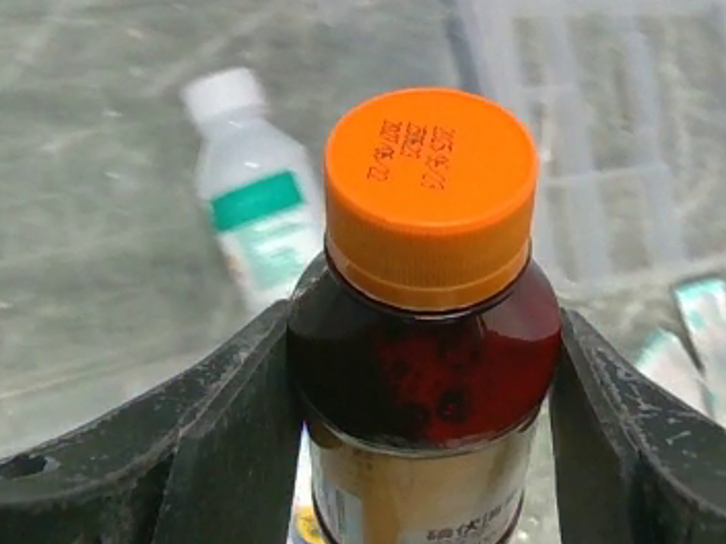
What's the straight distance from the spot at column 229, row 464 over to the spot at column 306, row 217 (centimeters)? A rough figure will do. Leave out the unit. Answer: 22
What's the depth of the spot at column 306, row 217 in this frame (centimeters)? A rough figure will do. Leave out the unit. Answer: 31
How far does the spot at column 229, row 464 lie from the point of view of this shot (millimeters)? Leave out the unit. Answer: 98
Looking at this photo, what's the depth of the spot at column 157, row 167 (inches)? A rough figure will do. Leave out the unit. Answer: 13
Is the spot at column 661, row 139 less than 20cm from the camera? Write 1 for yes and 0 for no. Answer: 0
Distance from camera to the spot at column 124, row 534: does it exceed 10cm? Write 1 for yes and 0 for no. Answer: 0
